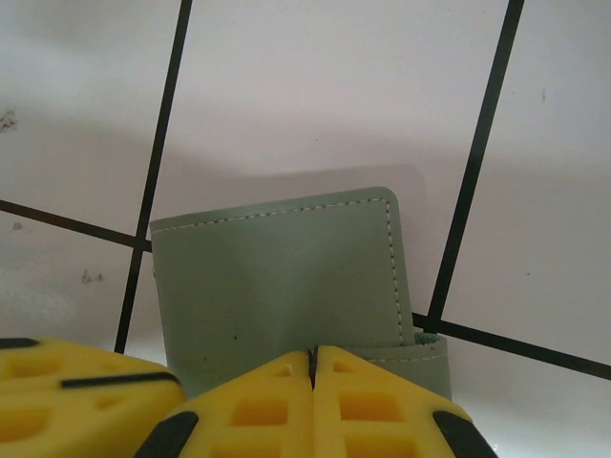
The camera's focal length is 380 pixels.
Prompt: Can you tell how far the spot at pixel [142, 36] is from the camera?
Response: 12.6cm

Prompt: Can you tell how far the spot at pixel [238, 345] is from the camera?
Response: 10.4cm

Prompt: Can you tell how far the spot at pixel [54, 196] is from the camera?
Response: 13.6cm

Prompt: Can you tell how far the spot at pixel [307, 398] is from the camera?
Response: 6.7cm

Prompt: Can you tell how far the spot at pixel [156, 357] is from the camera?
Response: 13.0cm

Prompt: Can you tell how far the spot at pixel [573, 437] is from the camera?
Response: 10.5cm

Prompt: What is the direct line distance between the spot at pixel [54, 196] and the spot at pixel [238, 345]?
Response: 9.1cm

